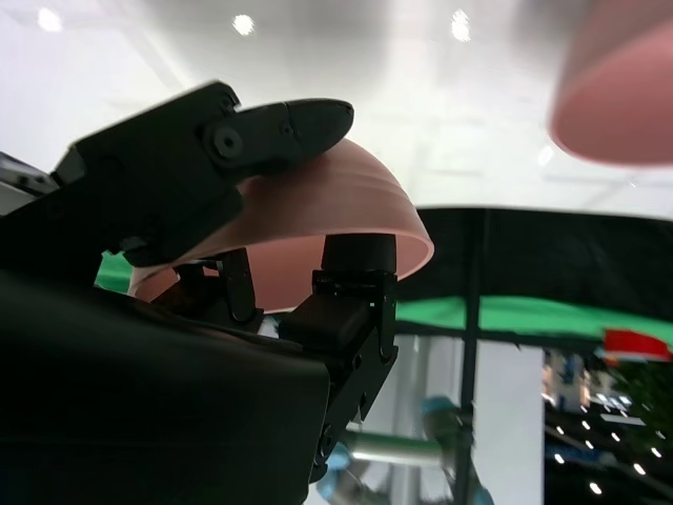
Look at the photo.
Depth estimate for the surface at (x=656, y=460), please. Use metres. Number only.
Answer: 4.564
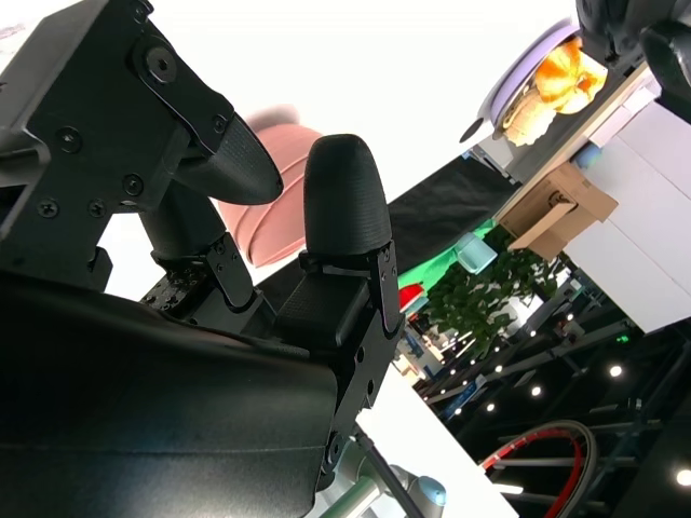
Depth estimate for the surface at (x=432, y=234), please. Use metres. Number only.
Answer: 1.033
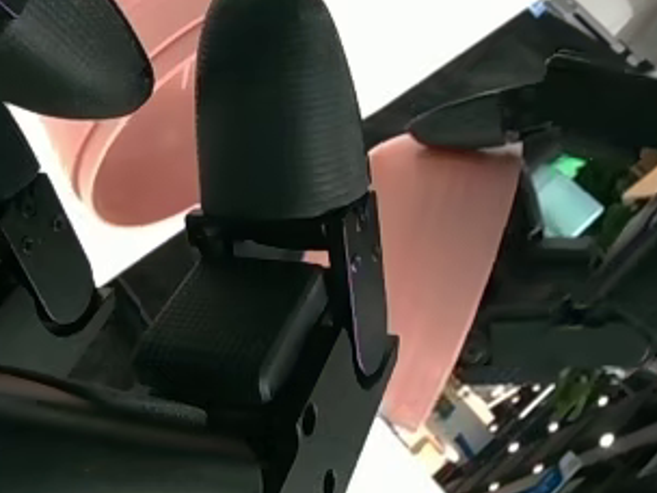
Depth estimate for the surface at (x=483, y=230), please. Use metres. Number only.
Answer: 0.304
